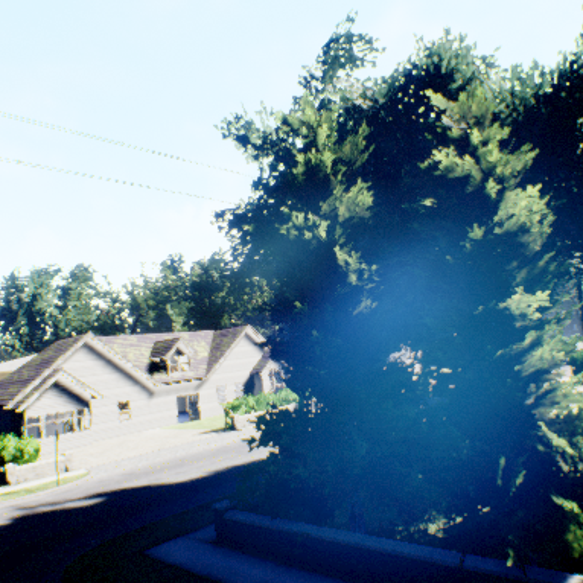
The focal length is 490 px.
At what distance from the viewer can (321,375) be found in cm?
1073

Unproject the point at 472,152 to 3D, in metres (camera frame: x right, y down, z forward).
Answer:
(3.61, -2.76, 9.32)

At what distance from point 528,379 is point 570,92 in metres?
8.22

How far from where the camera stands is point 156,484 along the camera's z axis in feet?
65.5

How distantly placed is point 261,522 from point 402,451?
3607 mm

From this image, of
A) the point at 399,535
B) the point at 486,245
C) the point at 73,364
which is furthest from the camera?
the point at 73,364

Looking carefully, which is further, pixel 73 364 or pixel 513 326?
pixel 73 364

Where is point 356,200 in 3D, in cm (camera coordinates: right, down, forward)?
(164, -227, 1179)

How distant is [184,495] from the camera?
17.8m

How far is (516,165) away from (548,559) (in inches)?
299

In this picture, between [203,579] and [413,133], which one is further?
[413,133]

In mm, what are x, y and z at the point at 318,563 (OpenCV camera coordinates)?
(600, 5522, 10105)

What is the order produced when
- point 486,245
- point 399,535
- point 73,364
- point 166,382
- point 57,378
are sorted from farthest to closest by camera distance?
point 166,382 > point 73,364 > point 57,378 > point 399,535 > point 486,245

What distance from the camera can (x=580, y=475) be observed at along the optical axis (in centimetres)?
773

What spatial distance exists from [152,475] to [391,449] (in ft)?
47.5

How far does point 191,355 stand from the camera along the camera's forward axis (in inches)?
1707

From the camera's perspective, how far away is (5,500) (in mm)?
20486

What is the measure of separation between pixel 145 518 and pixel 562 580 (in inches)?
492

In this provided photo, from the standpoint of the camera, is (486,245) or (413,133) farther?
(413,133)

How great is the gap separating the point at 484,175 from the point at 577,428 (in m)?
4.63

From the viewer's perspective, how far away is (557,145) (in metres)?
12.1

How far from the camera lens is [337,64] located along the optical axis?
14.8m

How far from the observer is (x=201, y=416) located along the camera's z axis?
140ft
